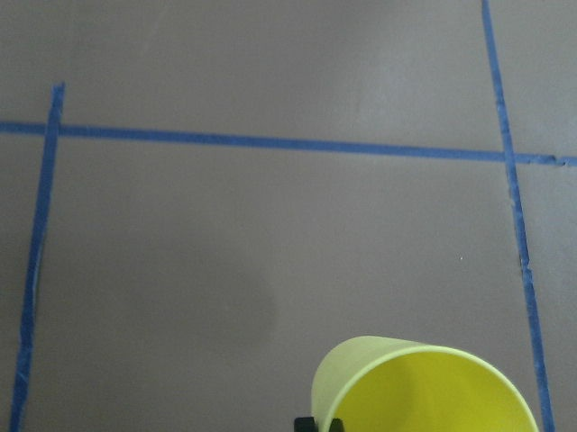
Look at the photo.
Input: What's the depth to the point at (x=537, y=301)? (in inches)
Output: I'd say 14.0 in.
Input: Can you measure the point at (x=135, y=386) to the point at (x=130, y=371)? (in inches)
Output: Around 0.4 in.
Input: how far apart the point at (x=537, y=301) and the point at (x=422, y=214)
(in inches)
Output: About 4.8 in, straight-line.
Input: What is the depth value of the point at (x=284, y=97)? (in inches)
Output: The point at (x=284, y=97) sits about 14.6 in away.
